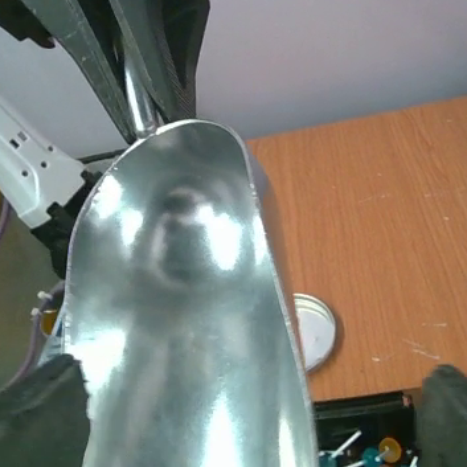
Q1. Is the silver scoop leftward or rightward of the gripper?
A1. From what I can see, left.

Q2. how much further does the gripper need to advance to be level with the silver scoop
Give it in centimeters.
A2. 4.0cm.

